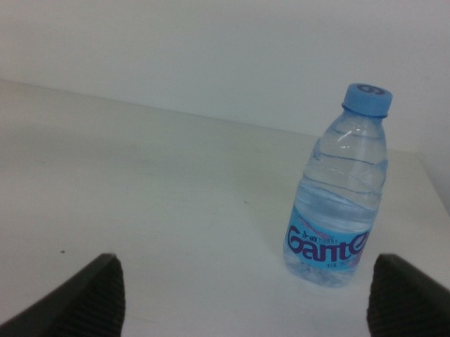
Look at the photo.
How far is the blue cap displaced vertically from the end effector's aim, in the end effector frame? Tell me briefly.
0.015m up in the tool frame.
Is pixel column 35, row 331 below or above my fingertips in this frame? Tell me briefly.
Pixel column 35, row 331 appears below the fingertips in the frame.
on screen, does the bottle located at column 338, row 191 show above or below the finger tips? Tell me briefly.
The bottle located at column 338, row 191 appears above the finger tips in the photo.
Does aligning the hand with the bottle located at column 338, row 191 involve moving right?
yes
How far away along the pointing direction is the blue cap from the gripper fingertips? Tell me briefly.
0.188m from the fingertips.
